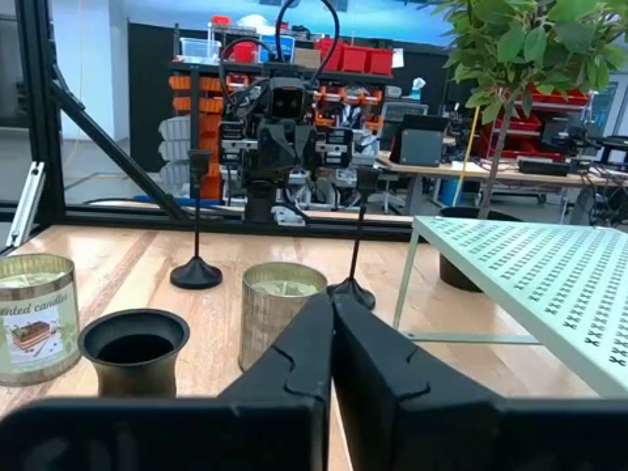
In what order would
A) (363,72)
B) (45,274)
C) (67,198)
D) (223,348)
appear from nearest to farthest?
(45,274) → (223,348) → (67,198) → (363,72)

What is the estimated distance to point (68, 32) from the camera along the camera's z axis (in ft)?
12.736

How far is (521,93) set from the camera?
1.815 feet

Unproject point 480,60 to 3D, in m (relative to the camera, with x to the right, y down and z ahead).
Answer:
(0.215, -0.227, 0.565)

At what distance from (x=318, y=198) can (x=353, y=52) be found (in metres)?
0.832

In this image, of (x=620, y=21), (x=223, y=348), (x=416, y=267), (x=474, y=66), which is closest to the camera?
(x=223, y=348)

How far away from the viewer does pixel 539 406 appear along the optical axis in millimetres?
36

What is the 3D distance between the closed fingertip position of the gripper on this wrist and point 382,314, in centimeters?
43.3

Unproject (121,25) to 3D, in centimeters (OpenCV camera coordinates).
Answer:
(-185.9, -202.0, 395.2)

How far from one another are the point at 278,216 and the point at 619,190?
2.842 m

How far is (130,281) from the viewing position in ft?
1.757

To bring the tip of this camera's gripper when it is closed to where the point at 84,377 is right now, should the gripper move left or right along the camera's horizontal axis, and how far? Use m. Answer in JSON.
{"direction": "left", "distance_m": 0.203}

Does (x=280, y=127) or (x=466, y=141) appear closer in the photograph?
(x=280, y=127)

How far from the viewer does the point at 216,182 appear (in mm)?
2636

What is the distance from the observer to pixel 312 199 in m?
2.537

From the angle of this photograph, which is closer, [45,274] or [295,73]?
[45,274]

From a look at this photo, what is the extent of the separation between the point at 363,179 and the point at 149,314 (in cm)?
37.2

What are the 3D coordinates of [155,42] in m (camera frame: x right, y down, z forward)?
(-1.294, -1.567, 3.359)

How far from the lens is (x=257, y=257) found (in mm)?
667

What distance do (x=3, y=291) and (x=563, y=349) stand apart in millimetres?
376

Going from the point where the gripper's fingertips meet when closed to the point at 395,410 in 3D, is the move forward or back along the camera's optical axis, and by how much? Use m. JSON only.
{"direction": "back", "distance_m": 0.051}

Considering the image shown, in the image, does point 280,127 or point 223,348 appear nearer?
point 223,348

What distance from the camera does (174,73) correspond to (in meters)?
2.796

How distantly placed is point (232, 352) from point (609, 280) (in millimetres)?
318

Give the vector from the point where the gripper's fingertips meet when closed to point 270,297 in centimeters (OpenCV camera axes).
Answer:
(-4.0, 3.2, 23.8)

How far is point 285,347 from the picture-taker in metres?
0.074

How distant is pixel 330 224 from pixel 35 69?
21.80 inches
